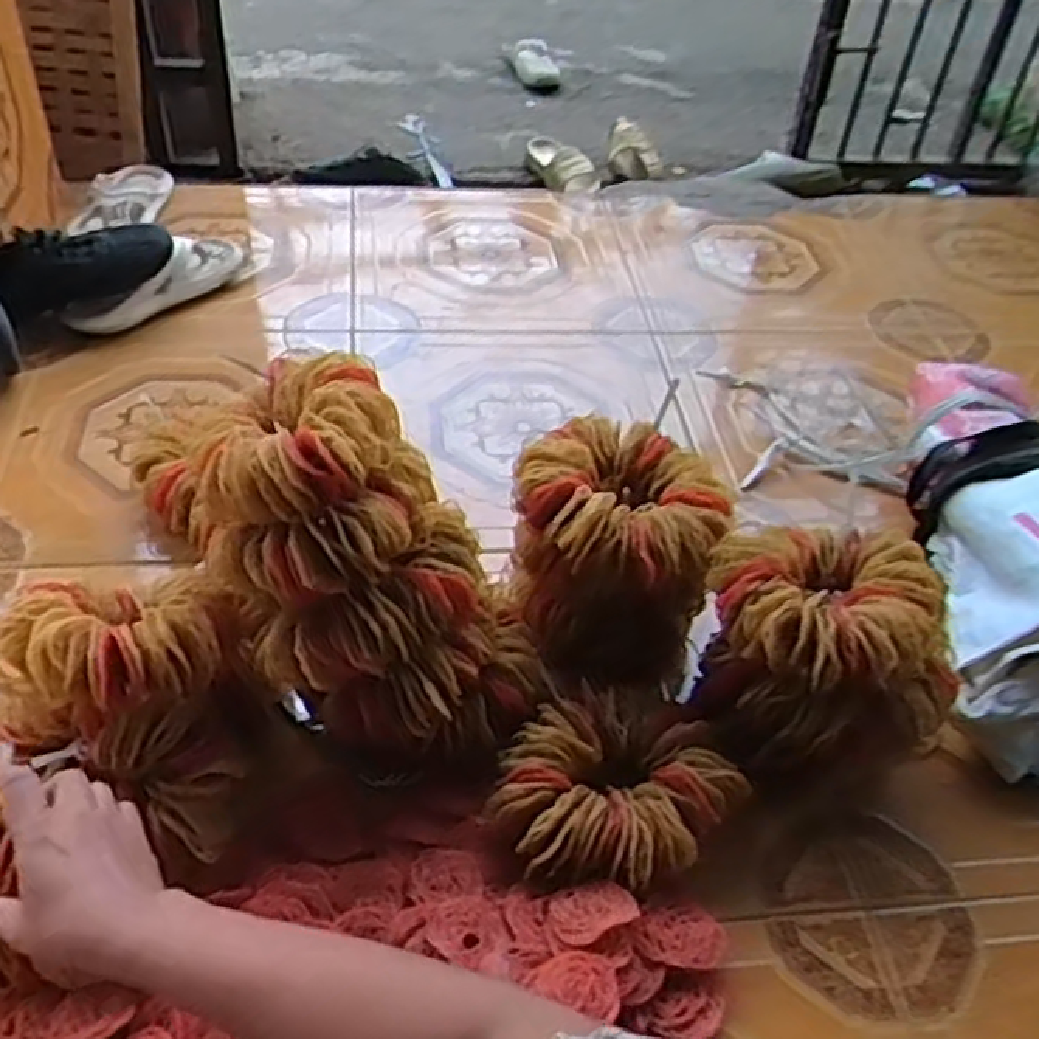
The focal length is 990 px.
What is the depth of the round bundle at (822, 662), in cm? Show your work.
Endpoints: (688, 695), (957, 693)
Physical size ~ 21.3 cm
Size in the image = sqrt((957 - 688)**2 + (695 - 693)**2) = 269 px
Distance from the camera = focal length * physical size / size in the image = 990 * 21.3 / 269 = 78.4 cm
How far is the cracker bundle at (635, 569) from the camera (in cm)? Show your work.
Endpoints: (604, 416), (604, 685)
Physical size ~ 23.2 cm
Size in the image = 685 - 416 = 269 px
Distance from the camera = focal length * physical size / size in the image = 990 * 23.2 / 269 = 85.4 cm
